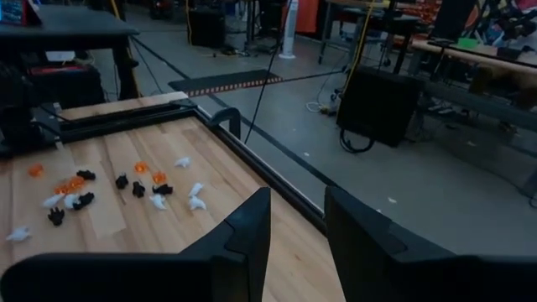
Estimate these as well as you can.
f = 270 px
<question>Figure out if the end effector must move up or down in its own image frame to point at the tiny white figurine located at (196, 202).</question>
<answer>In this camera frame, the fingers aim at the tiny white figurine located at (196, 202) once they move down.</answer>
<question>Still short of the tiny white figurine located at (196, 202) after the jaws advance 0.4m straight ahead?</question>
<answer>No</answer>
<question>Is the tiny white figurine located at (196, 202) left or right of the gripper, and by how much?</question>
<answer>In the left-right direction, the tiny white figurine located at (196, 202) is displaced from the claw by 0.138m to the left.</answer>
